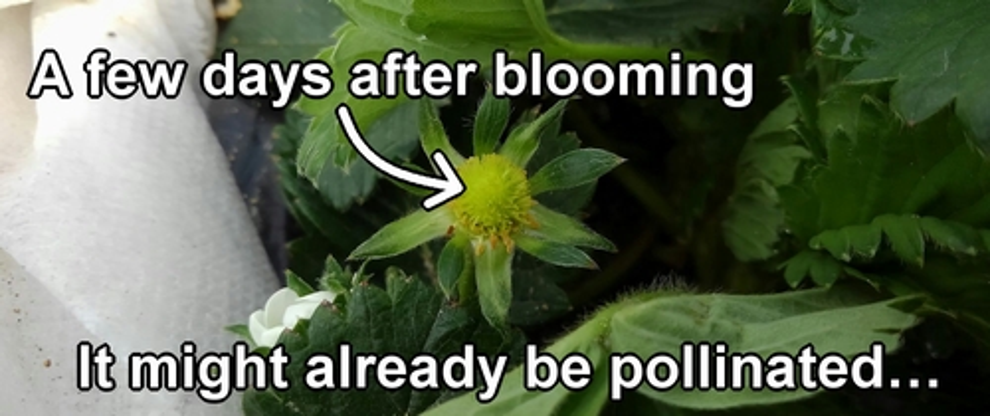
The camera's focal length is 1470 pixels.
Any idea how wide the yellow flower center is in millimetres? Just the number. 10
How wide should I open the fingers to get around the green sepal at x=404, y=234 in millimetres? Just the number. 4
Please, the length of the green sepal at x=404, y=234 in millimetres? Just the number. 14
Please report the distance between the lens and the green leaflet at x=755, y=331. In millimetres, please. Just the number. 183
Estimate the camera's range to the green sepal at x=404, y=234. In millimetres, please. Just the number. 189
